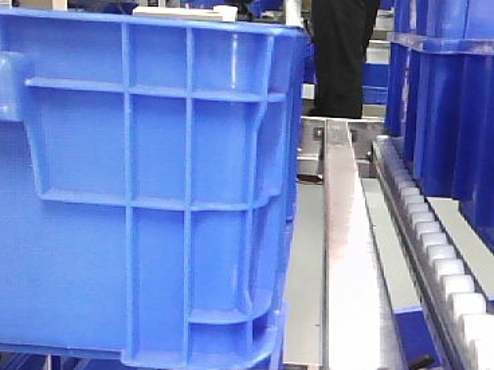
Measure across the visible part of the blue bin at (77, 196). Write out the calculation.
Actual size: about 16.2 cm
Edges: (67, 356), (89, 15)
Size in the image = sqrt((89 - 67)^2 + (356 - 15)^2) = 342 px
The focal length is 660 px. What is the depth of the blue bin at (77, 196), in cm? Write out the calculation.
Distance from the camera = focal length * actual size / size in the image = 660 * 16.2 / 342 = 31.3 cm
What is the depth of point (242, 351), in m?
0.320
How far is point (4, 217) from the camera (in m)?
0.307
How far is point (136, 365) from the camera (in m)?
0.311
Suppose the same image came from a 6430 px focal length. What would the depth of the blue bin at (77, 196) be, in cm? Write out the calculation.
Distance from the camera = focal length * actual size / size in the image = 6430 * 16.2 / 342 = 304.6 cm
